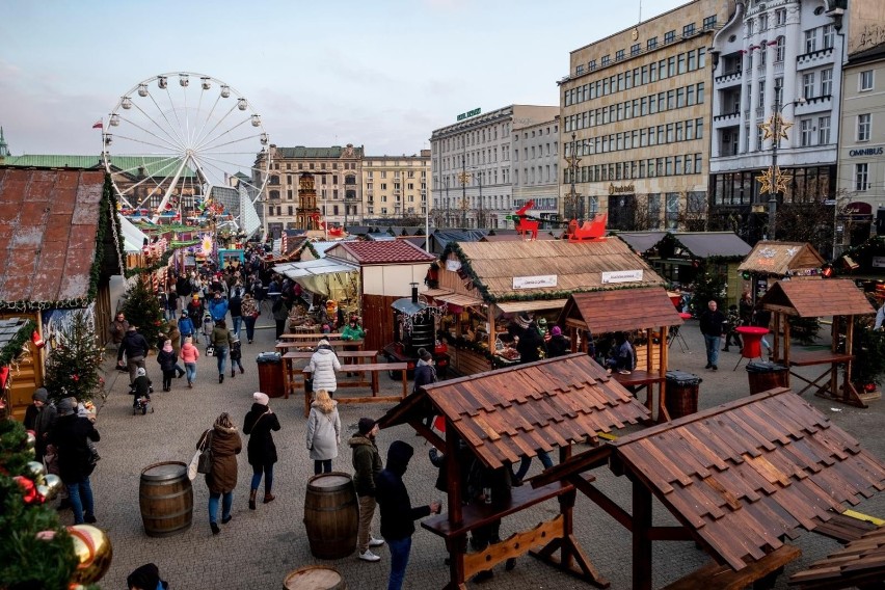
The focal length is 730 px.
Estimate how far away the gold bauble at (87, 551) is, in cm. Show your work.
Opposite edges: (88, 524), (88, 585)
True span ≈ 35.3 cm
Span in the image = 585 - 524 = 61 px
Distance from the camera = focal length × true span / span in the image = 730 × 35.3 / 61 = 422.4 cm
